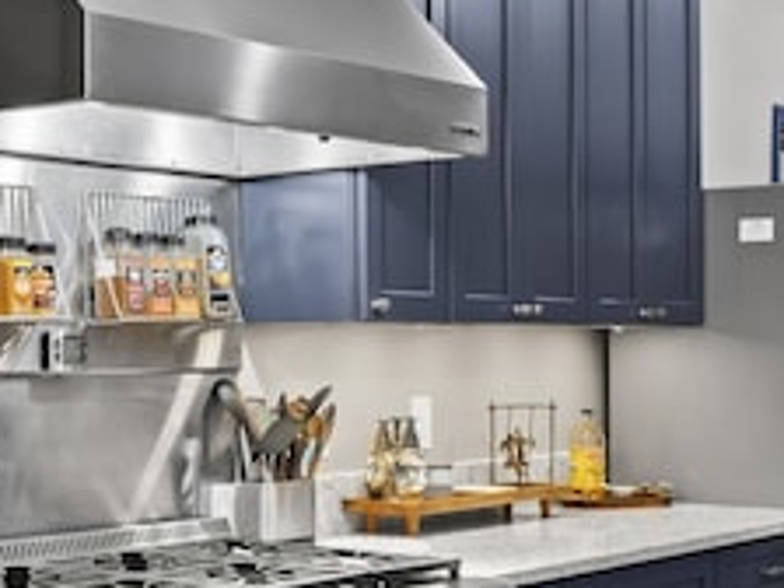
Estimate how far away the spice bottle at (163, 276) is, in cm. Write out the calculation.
Edge pixels: (162, 235), (162, 317)
True size ≈ 16.0 cm
Size in pixels = 317 - 235 = 82 px
Focal length ≈ 1810 px
Depth = focal length · true size / size in pixels = 1810 · 16.0 / 82 = 353.2 cm
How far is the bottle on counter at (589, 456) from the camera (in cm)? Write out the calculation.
Edge pixels: (586, 409), (586, 493)
True size ≈ 22.2 cm
Size in pixels = 493 - 409 = 84 px
Depth = focal length · true size / size in pixels = 1810 · 22.2 / 84 = 478.4 cm
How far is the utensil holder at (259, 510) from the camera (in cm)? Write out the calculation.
Edge pixels: (204, 509), (316, 506)
True size ≈ 23.5 cm
Size in pixels = √((316 - 204)² + (509 - 506)²) = 112 px
Depth = focal length · true size / size in pixels = 1810 · 23.5 / 112 = 379.8 cm
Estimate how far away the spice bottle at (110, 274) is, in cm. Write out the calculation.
Edge pixels: (112, 227), (111, 320)
True size ≈ 17.8 cm
Size in pixels = √((112 - 111)² + (320 - 227)²) = 93 px
Depth = focal length · true size / size in pixels = 1810 · 17.8 / 93 = 346.4 cm
